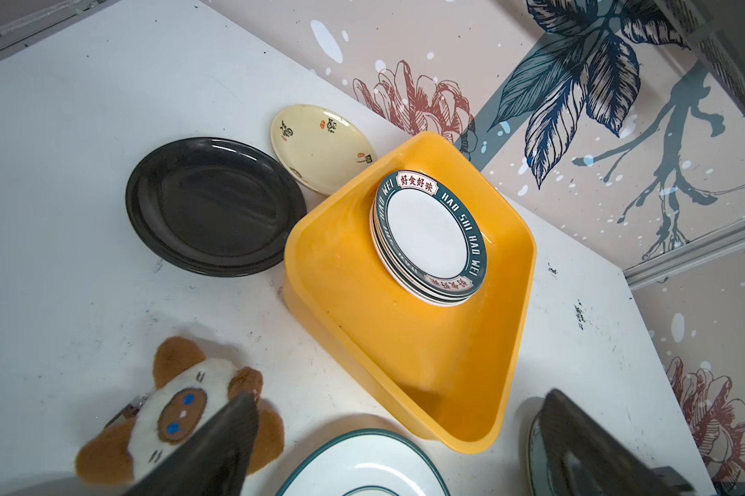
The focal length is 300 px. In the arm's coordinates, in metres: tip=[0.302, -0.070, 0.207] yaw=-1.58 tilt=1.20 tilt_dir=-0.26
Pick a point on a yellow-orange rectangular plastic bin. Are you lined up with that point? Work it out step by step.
Yellow-orange rectangular plastic bin: at (432, 359)
Spot straight below the gripper: (261, 450)
Gap right in the picture ≈ 0.168 m
Gap up in the picture ≈ 0.086 m
Picture right, in the arm's axes = (cos(yaw), sin(yaw)) = (cos(-1.58), sin(-1.58)) = (-0.009, -1.000)
Picture up, in the arm's axes = (-sin(yaw), cos(yaw)) = (1.000, -0.009)
Move = gap right · picture right + gap up · picture up = 0.168 · (-0.009, -1.000) + 0.086 · (1.000, -0.009) = (0.084, -0.169) m
Goal = tip + move = (0.302, -0.070) + (0.084, -0.169) = (0.386, -0.239) m
Length of the move = √(0.084² + (-0.169)²) = 0.189 m
Lined up (within 0.02 m)? 0.189 ≥ 0.02, so no
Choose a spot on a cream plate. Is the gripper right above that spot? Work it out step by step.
Cream plate: at (324, 150)
Spot straight below the gripper: (261, 450)
Gap right in the picture ≈ 0.002 m
Gap up in the picture ≈ 0.325 m
Picture right, in the arm's axes = (cos(yaw), sin(yaw)) = (cos(-1.58), sin(-1.58)) = (-0.009, -1.000)
Picture up, in the arm's axes = (-sin(yaw), cos(yaw)) = (1.000, -0.009)
Move = gap right · picture right + gap up · picture up = 0.002 · (-0.009, -1.000) + 0.325 · (1.000, -0.009) = (0.325, -0.005) m
Goal = tip + move = (0.302, -0.070) + (0.325, -0.005) = (0.627, -0.075) m
Length of the move = √(0.325² + (-0.005)²) = 0.325 m
Lined up (within 0.02 m)? 0.325 ≥ 0.02, so no
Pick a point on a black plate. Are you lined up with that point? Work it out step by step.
Black plate: at (216, 202)
Spot straight below the gripper: (261, 450)
Gap right in the picture ≈ -0.092 m
Gap up in the picture ≈ 0.192 m
Picture right, in the arm's axes = (cos(yaw), sin(yaw)) = (cos(-1.58), sin(-1.58)) = (-0.009, -1.000)
Picture up, in the arm's axes = (-sin(yaw), cos(yaw)) = (1.000, -0.009)
Move = gap right · picture right + gap up · picture up = -0.092 · (-0.009, -1.000) + 0.192 · (1.000, -0.009) = (0.193, 0.090) m
Goal = tip + move = (0.302, -0.070) + (0.193, 0.090) = (0.495, 0.020) m
Length of the move = √(0.193² + 0.090²) = 0.213 m
Lined up (within 0.02 m)? 0.213 ≥ 0.02, so no
